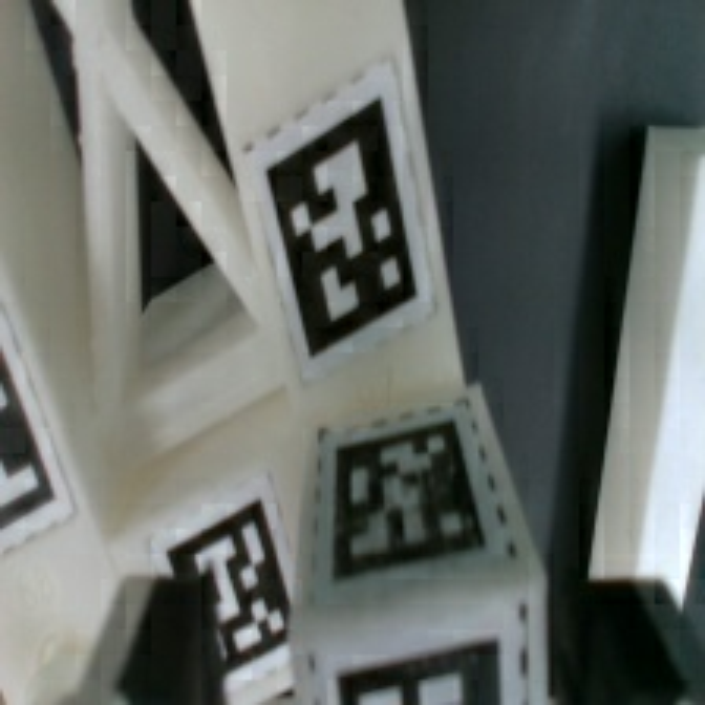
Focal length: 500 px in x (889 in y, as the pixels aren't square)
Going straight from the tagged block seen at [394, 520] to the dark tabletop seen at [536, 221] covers 13.6 cm.
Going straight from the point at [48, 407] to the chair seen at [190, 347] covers 2.6 cm.
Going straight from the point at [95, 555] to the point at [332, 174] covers 6.3 cm.
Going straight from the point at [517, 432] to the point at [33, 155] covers 17.4 cm.
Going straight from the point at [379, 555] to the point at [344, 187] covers 3.6 cm.
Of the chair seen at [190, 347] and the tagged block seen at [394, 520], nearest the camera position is the tagged block.
